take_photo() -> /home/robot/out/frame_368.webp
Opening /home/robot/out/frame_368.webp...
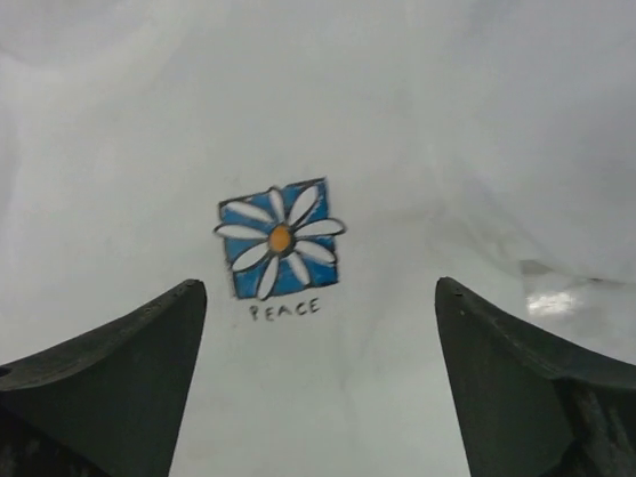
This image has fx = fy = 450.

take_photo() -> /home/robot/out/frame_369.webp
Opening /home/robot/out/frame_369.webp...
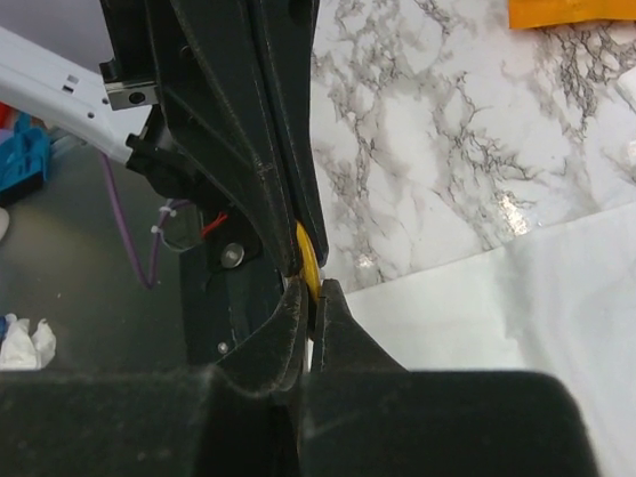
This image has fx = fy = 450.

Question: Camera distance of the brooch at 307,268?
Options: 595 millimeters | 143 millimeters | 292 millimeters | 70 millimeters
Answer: 143 millimeters

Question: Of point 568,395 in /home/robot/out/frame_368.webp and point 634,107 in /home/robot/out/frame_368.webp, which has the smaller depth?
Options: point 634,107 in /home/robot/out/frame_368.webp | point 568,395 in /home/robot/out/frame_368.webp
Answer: point 568,395 in /home/robot/out/frame_368.webp

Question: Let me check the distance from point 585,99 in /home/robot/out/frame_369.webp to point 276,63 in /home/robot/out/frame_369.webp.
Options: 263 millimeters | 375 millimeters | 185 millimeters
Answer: 375 millimeters

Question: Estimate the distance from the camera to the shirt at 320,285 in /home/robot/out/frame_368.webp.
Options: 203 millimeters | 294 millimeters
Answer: 294 millimeters

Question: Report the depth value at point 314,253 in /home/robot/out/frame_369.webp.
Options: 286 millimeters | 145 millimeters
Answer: 145 millimeters

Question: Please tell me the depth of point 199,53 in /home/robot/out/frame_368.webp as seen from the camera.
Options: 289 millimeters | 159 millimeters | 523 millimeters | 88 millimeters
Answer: 289 millimeters

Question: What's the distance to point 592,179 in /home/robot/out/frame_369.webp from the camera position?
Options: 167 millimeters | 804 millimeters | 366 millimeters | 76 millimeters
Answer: 366 millimeters

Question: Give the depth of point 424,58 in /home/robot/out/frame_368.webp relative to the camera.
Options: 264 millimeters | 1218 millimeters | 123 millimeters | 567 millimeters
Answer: 264 millimeters

